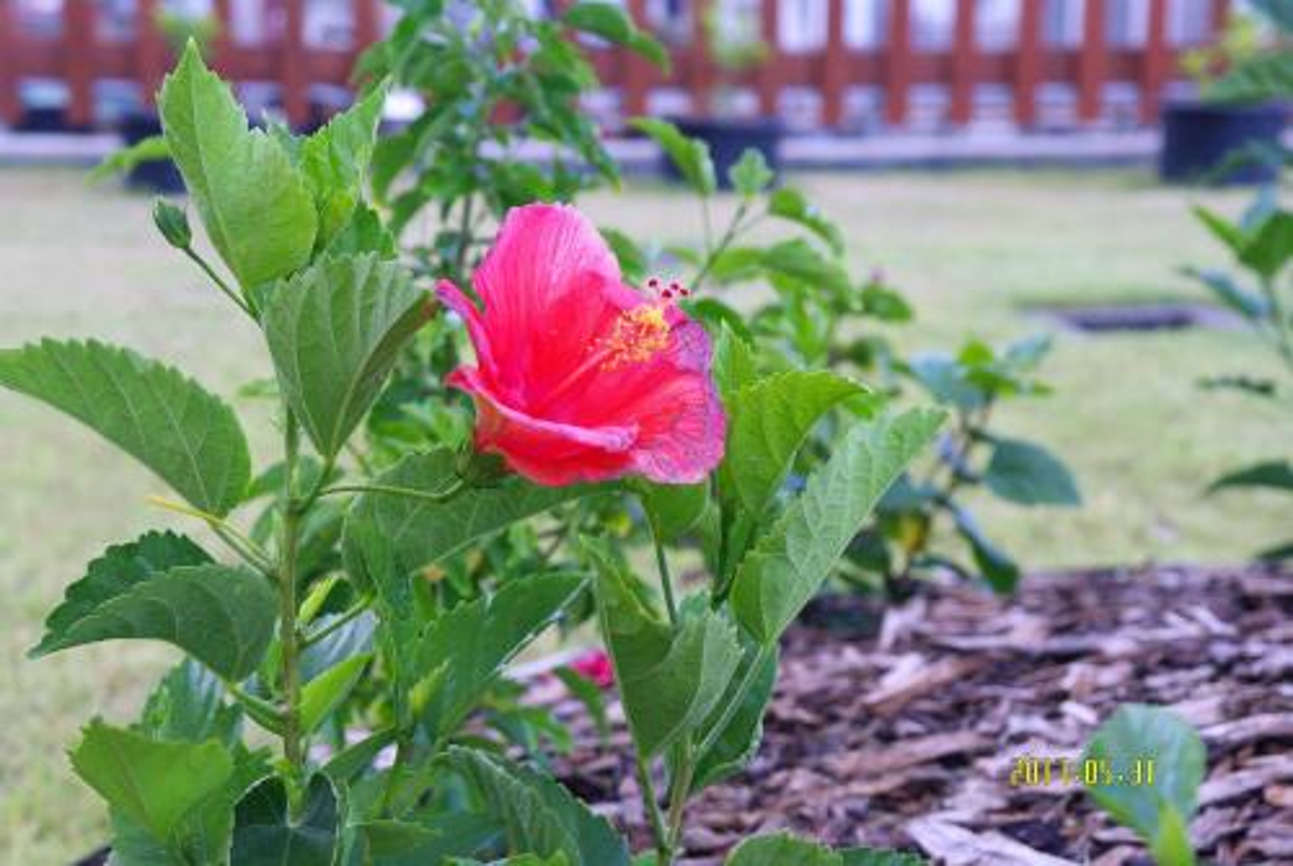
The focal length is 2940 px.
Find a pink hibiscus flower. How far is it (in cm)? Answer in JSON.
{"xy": [583, 360], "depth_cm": 98.3}
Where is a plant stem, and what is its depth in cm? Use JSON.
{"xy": [290, 608], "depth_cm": 98.9}
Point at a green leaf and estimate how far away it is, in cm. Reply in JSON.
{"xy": [440, 518], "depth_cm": 100.9}
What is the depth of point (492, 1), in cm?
145.9
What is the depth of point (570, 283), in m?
0.989
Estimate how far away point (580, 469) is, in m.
0.951
